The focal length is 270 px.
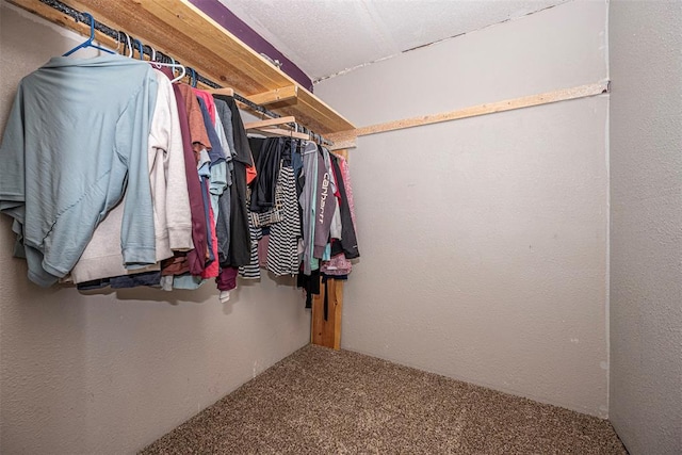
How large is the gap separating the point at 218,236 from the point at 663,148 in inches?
69.0

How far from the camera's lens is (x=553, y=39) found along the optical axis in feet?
5.17

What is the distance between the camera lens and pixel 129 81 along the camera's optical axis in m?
0.86

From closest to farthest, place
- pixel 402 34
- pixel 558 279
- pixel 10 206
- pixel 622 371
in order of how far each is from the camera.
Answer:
pixel 10 206 < pixel 622 371 < pixel 558 279 < pixel 402 34

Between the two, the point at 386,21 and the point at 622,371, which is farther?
the point at 386,21

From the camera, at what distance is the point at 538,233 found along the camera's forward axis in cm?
160

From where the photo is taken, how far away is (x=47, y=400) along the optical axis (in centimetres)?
96

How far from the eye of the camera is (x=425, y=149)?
1.93 m

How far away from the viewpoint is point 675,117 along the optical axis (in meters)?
0.95

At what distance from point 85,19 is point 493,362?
8.59 ft

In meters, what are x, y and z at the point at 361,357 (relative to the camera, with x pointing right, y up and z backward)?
(0.17, -1.04, -2.12)

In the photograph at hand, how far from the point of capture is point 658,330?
1021mm

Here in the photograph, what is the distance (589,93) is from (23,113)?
247cm

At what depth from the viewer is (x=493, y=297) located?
172 centimetres

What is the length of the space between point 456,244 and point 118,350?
6.32 feet

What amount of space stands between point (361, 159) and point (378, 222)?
535mm

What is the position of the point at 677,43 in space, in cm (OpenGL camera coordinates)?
(119, 65, -94)

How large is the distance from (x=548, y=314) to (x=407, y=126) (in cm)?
152

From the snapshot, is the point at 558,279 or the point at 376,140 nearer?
the point at 558,279

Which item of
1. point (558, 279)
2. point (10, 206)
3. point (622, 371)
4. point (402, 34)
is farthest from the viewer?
point (402, 34)

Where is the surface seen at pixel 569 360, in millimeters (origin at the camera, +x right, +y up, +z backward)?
(1308, -762, -1523)

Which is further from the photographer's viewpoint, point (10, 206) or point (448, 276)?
point (448, 276)

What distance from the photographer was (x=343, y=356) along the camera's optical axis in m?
2.14
